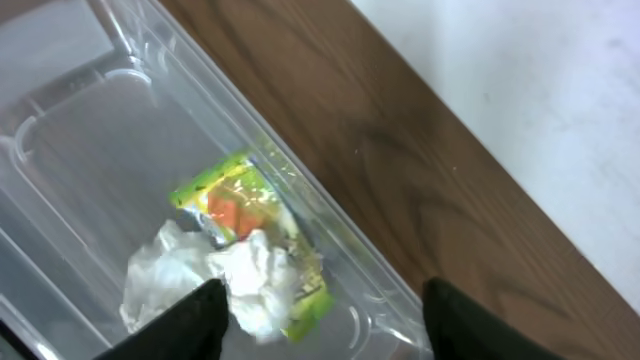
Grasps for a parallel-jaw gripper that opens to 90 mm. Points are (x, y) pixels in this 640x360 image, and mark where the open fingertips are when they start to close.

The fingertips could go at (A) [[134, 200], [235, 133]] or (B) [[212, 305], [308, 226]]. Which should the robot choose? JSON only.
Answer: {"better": "B", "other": "misses"}

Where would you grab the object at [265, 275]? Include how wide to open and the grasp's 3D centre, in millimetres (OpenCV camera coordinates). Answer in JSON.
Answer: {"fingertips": [[218, 311], [291, 206]], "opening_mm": 90, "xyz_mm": [-48, 56, 239]}

